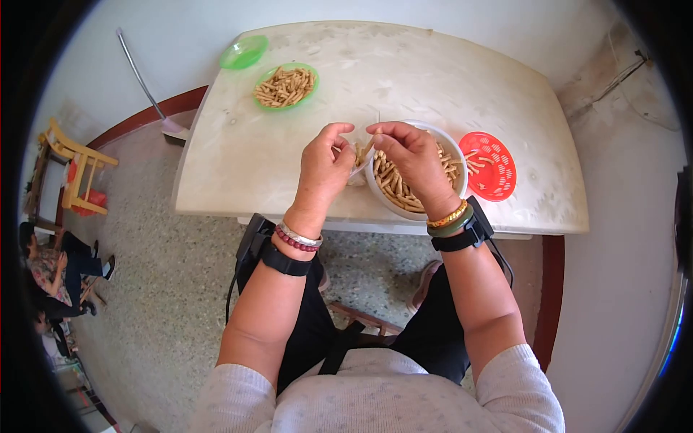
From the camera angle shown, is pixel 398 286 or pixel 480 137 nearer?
pixel 480 137

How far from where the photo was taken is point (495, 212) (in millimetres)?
449

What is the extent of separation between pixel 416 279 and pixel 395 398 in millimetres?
665

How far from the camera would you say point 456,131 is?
47.7 centimetres

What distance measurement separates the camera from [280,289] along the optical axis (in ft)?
0.856

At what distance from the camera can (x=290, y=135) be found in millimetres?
470

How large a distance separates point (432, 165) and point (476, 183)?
270mm

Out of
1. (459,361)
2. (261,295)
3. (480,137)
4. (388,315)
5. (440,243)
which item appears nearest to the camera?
(261,295)

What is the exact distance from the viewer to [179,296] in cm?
78.1

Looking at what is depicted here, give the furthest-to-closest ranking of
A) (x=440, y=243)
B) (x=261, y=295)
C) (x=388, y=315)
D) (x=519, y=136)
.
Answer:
(x=388, y=315) → (x=519, y=136) → (x=440, y=243) → (x=261, y=295)

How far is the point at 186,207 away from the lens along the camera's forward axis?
432 millimetres

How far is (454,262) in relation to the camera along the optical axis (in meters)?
0.284

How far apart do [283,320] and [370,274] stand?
2.003 ft

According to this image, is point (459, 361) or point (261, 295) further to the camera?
point (459, 361)

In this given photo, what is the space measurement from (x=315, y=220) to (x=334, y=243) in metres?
0.606

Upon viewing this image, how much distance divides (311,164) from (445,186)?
0.167 metres

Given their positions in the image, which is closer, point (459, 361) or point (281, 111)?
point (459, 361)

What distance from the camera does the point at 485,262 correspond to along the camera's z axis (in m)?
0.255

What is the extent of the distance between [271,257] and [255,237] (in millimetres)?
38

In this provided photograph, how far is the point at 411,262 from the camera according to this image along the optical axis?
0.874m

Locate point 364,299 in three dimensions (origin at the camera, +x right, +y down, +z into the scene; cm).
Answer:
(3.5, 30.4, 84.1)

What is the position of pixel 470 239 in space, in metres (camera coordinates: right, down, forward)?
(0.150, 0.022, 0.260)

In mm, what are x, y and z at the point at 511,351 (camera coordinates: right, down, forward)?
(198, 163, 192)
